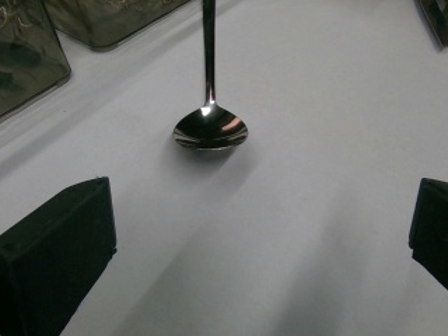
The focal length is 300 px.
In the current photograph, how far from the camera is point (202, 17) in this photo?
23.6cm

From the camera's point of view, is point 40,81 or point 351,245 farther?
point 40,81

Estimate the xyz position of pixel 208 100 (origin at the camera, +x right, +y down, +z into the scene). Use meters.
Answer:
(-0.009, -0.040, 0.180)

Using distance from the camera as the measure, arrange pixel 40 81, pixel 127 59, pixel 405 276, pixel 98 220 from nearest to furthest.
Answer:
pixel 98 220 < pixel 405 276 < pixel 40 81 < pixel 127 59

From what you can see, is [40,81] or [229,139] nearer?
[229,139]

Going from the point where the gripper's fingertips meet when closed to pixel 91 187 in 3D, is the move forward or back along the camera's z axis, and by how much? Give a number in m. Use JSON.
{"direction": "back", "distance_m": 0.036}

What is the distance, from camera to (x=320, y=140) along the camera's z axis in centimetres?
16.6

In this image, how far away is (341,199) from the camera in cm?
14.4

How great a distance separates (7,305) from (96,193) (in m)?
0.029

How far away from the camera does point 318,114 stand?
17.9 cm

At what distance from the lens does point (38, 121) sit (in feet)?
0.542

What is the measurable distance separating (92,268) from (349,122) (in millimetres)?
155

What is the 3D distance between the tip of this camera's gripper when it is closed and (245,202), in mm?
30

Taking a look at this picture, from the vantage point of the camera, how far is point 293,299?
11.7cm

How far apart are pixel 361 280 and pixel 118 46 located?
20.0 cm

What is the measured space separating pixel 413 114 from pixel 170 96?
15.0 centimetres

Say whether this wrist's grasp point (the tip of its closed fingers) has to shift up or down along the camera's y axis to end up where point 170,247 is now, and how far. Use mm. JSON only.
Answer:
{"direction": "down", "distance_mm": 25}

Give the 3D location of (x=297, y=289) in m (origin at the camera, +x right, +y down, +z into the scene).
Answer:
(0.029, 0.048, 0.119)

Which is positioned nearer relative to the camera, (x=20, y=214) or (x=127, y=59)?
(x=20, y=214)

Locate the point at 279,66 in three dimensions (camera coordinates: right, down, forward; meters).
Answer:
(0.038, -0.069, 0.204)

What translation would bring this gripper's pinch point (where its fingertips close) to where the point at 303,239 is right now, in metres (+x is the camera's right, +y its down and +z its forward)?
(0.021, 0.024, 0.018)

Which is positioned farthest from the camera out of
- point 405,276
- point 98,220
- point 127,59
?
point 127,59

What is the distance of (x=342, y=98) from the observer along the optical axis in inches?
7.41

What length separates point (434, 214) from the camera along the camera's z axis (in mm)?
75

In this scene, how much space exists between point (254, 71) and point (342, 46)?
7.8 centimetres

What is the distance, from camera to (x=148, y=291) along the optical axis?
11.6 cm

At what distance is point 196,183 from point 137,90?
76mm
